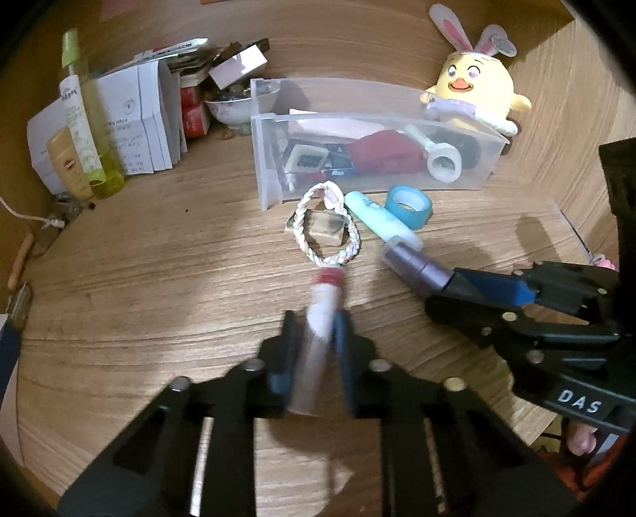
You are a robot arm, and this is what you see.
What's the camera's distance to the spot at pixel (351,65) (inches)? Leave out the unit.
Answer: 12.4
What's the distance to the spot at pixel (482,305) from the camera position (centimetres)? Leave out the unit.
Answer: 9.6
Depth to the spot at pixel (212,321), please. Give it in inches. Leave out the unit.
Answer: 5.0
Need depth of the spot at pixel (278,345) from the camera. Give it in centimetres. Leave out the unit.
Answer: 9.2
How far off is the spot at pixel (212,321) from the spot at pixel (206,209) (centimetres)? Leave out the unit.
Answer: 10.3
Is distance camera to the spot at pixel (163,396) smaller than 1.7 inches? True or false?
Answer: False
